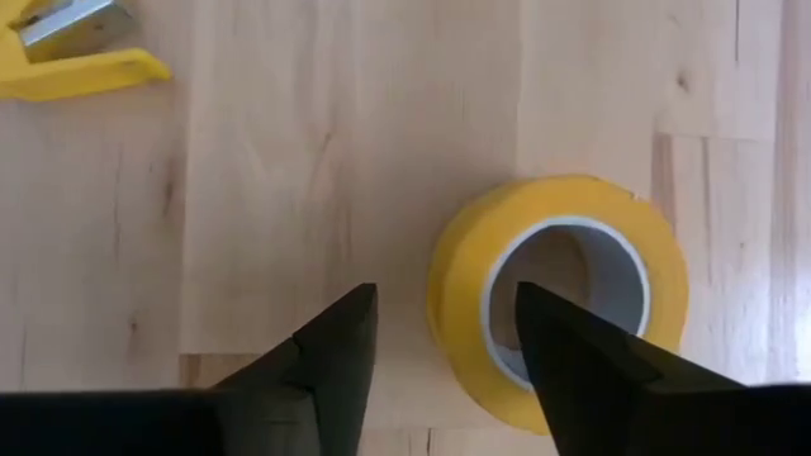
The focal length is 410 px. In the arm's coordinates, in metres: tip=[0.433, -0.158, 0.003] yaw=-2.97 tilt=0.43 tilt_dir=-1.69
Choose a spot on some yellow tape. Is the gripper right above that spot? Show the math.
Yellow tape: at (474, 253)
Spot straight below the gripper: (453, 298)
Offset right in the picture: about 0.001 m
Offset up in the picture: about 0.012 m
Picture right, in the arm's axes = (cos(yaw), sin(yaw)) = (cos(-2.97), sin(-2.97)) = (-0.985, -0.171)
Picture up, in the arm's axes = (-sin(yaw), cos(yaw)) = (0.171, -0.985)
Move = offset right * picture right + offset up * picture up = 0.001 * (-0.985, -0.171) + 0.012 * (0.171, -0.985) = (0.001, -0.012) m
Target = tip + move = (0.433, -0.158) + (0.001, -0.012) = (0.434, -0.170) m
Length of the move = sqrt(0.001^2 + (-0.012)^2) = 0.012 m
Lined up (within 0.02 m)? 0.012 < 0.02, so yes
